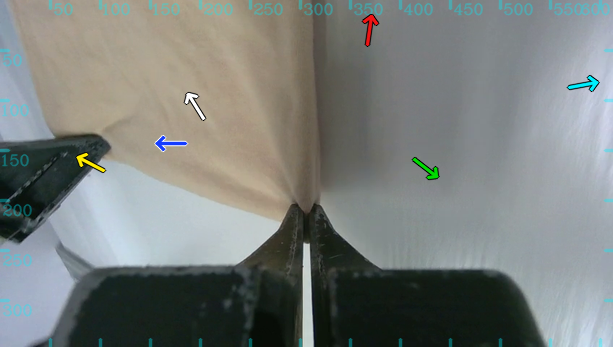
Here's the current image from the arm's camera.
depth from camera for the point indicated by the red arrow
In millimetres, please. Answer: 109
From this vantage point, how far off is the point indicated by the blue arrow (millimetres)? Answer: 209
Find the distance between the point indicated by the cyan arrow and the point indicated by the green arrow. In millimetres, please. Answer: 53
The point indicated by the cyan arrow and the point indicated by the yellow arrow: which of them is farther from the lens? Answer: point indicated by the yellow arrow
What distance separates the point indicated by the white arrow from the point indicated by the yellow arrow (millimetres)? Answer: 147
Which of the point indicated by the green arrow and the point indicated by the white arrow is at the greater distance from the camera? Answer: point indicated by the white arrow
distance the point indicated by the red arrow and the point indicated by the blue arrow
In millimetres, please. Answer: 163
